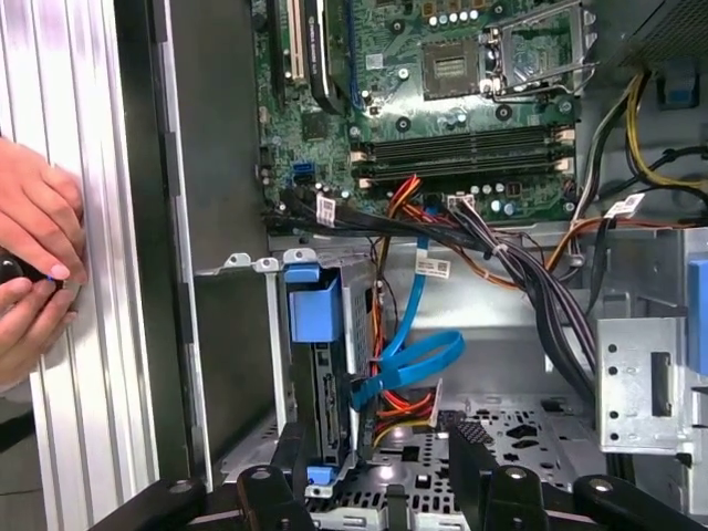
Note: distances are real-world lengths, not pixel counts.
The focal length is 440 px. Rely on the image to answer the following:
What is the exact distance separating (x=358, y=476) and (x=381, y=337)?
90 mm

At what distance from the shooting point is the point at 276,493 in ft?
0.33

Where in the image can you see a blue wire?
[415, 353]

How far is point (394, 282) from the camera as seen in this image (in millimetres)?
368

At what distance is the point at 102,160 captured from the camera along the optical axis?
1.390 ft

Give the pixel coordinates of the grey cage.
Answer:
(257, 266)

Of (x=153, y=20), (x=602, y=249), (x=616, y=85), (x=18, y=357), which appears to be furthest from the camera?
(x=18, y=357)

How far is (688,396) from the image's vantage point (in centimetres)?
18.4

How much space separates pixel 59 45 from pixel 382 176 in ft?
1.15

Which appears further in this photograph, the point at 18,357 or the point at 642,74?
the point at 18,357

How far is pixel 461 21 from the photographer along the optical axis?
324 millimetres

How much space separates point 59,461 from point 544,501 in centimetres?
52.5

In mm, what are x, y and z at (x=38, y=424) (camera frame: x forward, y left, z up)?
(464, 335, -165)

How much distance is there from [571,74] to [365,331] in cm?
22.7

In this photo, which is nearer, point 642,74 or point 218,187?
point 218,187

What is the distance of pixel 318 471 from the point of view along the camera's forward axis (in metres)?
0.22

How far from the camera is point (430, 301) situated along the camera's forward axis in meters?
0.36

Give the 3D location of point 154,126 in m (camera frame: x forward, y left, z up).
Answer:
(0.215, 0.097, 0.071)

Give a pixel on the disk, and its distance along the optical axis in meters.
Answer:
(329, 381), 0.228 meters

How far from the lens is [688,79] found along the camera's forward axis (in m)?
0.30
